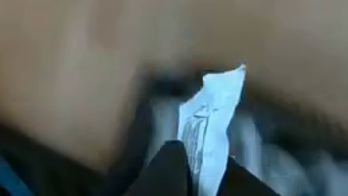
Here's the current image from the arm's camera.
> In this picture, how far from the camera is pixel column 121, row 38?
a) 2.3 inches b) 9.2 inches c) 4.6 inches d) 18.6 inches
b
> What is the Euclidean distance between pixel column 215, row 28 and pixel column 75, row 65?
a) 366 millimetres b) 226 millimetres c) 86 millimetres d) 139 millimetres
c
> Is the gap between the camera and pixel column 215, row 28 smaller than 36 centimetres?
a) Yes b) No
a
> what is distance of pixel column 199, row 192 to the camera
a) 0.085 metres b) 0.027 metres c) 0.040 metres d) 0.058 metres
a
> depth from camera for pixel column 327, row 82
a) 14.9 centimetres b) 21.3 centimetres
b
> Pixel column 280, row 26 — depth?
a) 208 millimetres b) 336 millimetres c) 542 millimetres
a
